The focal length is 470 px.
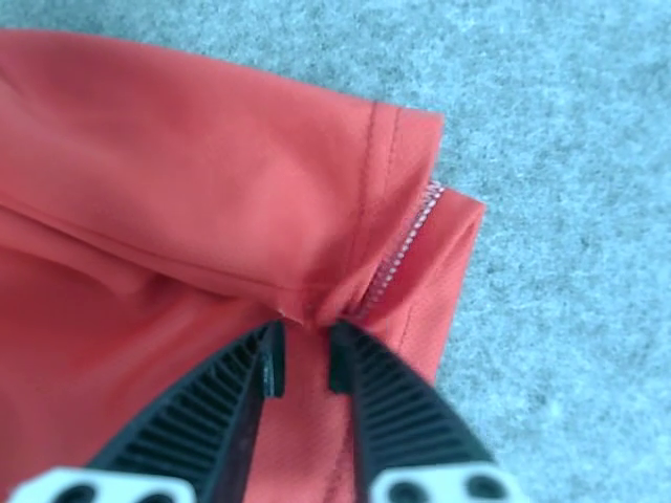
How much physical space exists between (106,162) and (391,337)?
0.089 meters

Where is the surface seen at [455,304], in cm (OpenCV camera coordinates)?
(3.5, 1.7, 13.3)

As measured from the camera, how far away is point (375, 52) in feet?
0.482

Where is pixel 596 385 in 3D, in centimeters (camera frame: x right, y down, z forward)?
(7.4, 3.9, 13.4)

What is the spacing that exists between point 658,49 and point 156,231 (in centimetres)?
15.4

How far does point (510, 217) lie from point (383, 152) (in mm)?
43

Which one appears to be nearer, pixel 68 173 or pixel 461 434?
pixel 461 434

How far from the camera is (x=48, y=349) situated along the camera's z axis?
0.130m

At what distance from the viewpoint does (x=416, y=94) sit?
0.145m

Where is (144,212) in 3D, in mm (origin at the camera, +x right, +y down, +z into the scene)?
(-49, -9, 127)

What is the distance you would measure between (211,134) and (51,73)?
0.158ft

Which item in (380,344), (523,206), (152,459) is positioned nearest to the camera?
(152,459)

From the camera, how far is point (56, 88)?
0.133 m

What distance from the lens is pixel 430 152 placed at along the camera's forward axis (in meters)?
0.131

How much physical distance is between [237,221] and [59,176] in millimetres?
49

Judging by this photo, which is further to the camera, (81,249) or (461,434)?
(81,249)

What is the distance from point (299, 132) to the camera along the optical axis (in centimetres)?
12.9

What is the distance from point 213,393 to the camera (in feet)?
0.323

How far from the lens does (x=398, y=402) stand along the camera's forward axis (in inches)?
3.71

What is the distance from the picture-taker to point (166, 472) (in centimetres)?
8.0

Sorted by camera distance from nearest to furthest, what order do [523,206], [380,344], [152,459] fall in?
[152,459], [380,344], [523,206]

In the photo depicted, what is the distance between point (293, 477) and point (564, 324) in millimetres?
86
